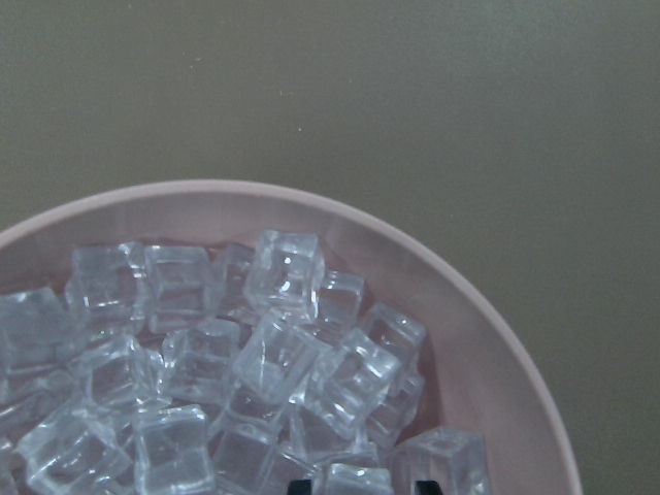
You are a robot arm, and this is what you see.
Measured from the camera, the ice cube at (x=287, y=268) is 0.158 m away.
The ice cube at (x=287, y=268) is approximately 0.024 m in width.
